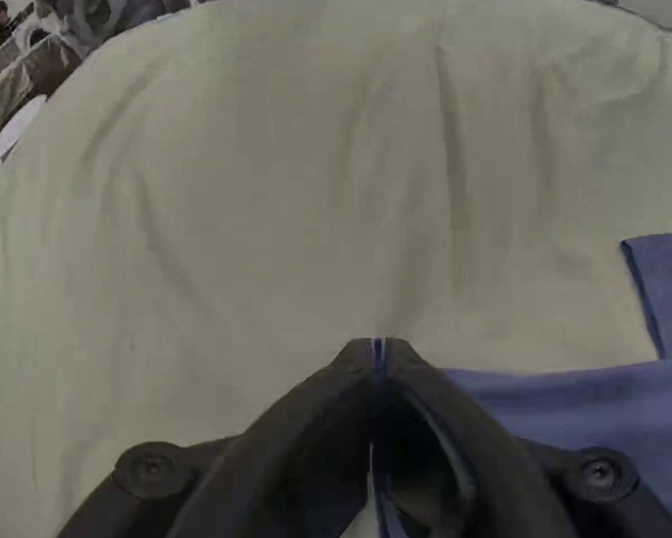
Looking at this photo, is pixel x=563, y=125 farther from the camera than pixel x=229, y=418?
=> yep
What is the depth separation between pixel x=543, y=291 and pixel x=119, y=80, the farther of the two? A rough figure will do.
=> approximately 257 mm
What distance separates pixel x=458, y=250 from the camera? A rough figure will do.
=> approximately 193 mm
How much distance lies between pixel x=229, y=367 and pixel x=119, y=80, point to point? A rough figure will do.
=> approximately 576 mm
